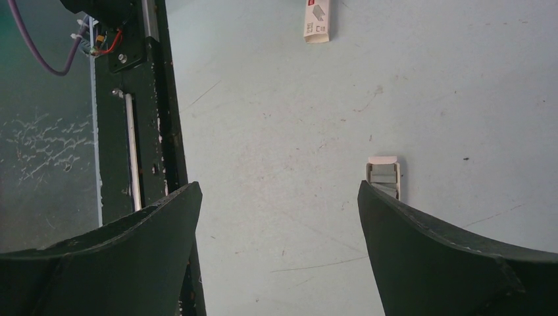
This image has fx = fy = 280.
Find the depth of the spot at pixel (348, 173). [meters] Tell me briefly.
About 0.32 m.
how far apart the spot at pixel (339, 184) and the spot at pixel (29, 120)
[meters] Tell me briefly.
approx 0.57 m
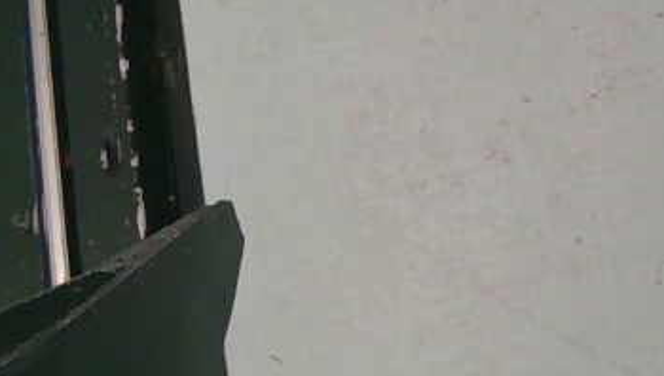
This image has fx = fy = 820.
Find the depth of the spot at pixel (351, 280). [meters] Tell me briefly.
About 0.35 m.
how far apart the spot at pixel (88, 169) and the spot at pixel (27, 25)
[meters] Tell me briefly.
approx 0.09 m
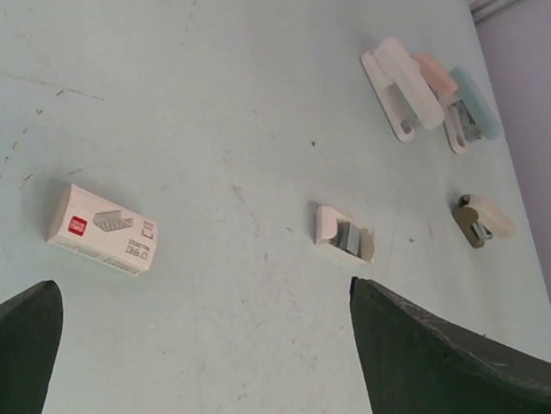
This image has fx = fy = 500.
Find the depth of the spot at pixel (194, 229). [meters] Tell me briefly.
About 0.32 m.
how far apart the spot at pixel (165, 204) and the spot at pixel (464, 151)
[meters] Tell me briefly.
approx 0.48 m
